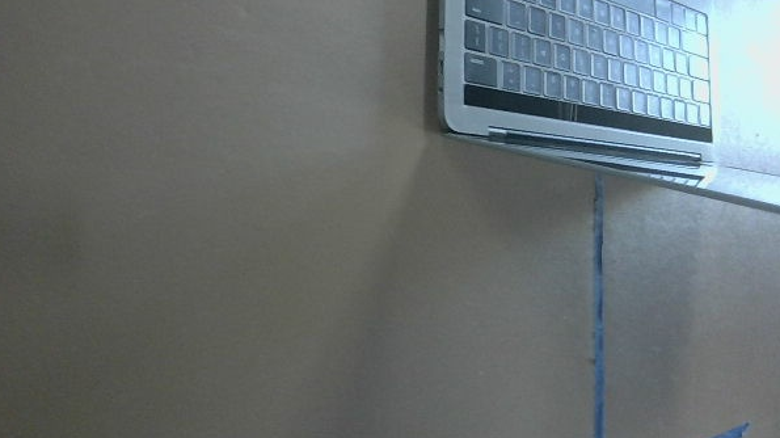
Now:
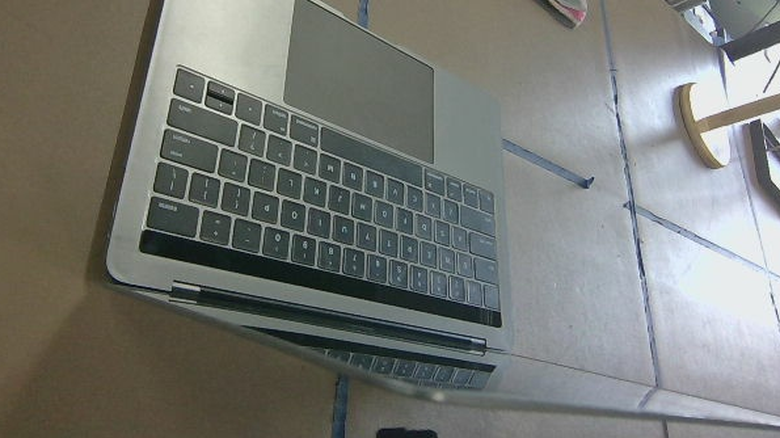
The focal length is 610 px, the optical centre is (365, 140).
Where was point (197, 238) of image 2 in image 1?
[499, 87]
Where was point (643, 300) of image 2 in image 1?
out of view
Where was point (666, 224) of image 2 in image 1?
out of view
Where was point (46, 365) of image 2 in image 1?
[414, 202]
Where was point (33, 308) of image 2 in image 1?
[399, 158]
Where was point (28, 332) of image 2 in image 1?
[399, 177]
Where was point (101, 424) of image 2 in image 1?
[453, 243]
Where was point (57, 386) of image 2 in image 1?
[423, 217]
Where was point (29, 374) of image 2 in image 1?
[405, 210]
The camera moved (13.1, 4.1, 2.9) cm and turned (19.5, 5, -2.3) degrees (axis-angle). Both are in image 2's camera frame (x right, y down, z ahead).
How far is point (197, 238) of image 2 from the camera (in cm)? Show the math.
Same point in image 1: (499, 87)
Lens distortion: small
Corrected for the turn = (499, 87) rotated by (-19.5, -5, 2.3) degrees = (445, 302)
Disparity in x = 445 - 197 = 248 px
Pixels from centre = 445 - 365 = 80 px
Depth = (focal length * move right - pixels from centre * move ahead) / disparity = (610 * 13.1 - 80 * 2.9) / 248 = (7991 - 232) / 248 = 7759 / 248 = 31.3 cm
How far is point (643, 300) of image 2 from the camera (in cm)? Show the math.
Same point in image 1: out of view, so can't triangulate
Depth by eye ≈ 62.8 cm
